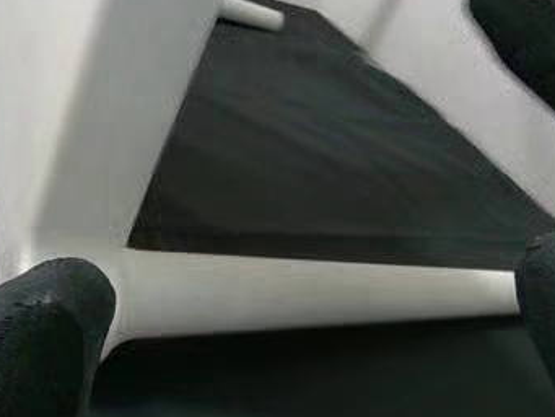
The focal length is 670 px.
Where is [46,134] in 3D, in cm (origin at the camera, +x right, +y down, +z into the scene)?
(-7.2, -2.3, 20.4)

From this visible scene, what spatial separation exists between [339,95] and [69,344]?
710 millimetres

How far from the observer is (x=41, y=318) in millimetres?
79

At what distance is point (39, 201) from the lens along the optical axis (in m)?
0.210

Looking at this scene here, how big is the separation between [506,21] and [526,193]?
50.6 centimetres

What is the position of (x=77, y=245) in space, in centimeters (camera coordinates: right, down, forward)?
(-6.8, 1.2, 22.5)

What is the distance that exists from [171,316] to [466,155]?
567 millimetres

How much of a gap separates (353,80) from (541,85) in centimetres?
59.0

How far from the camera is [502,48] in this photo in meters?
0.275

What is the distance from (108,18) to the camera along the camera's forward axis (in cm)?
18.1

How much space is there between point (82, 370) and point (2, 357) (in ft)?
0.057

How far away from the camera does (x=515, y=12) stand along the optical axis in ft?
0.882

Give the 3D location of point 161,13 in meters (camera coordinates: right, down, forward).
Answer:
(-0.032, -0.055, 0.185)

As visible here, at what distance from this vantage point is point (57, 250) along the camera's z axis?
0.223 m

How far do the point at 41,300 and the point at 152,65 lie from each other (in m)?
0.124

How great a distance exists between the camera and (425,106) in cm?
87.3

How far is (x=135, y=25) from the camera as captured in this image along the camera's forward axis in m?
0.185

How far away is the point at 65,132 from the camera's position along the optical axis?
0.198 meters
